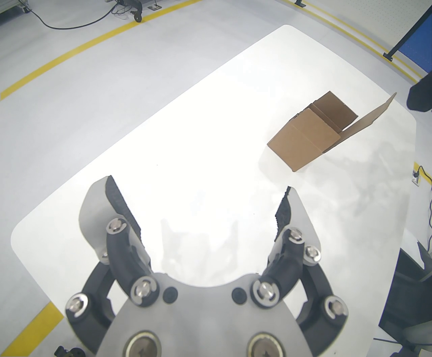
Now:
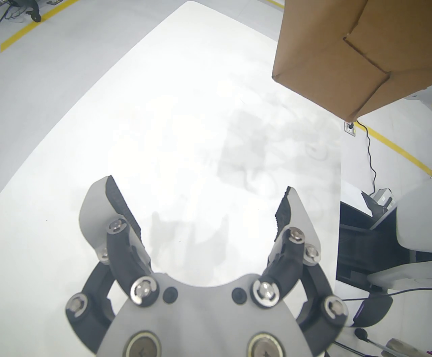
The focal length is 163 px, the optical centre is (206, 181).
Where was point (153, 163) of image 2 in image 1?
[243, 147]
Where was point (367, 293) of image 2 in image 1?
[400, 346]
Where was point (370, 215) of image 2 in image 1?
[422, 267]
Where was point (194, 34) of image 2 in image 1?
[288, 53]
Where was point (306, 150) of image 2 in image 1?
[379, 173]
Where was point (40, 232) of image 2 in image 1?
[152, 172]
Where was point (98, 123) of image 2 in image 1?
[206, 107]
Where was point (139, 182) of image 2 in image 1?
[231, 158]
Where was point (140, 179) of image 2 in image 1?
[232, 156]
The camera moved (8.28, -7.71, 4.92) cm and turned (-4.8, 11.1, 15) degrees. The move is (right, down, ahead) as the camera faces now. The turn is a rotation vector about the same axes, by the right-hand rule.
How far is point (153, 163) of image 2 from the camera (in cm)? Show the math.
In image 1: (243, 147)
Lens distortion: small
Without the rotation = (243, 147) rotated by (4.8, -11.1, -15) degrees = (200, 129)
Disparity in x = 200 - 153 = 47 px
Pixels from centre = 200 - 206 = -6 px
Depth = (focal length × move right - pixels from centre × move ahead) / disparity = (163 × 8.28 - (-6) × 4.92) / 47 = (1349.64 - (-29.52)) / 47 = 1379.16 / 47 = 29.3 cm
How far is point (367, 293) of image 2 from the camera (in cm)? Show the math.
In image 1: (400, 346)
Lens distortion: too large to triangulate
Estimated depth ≈ 53.7 cm
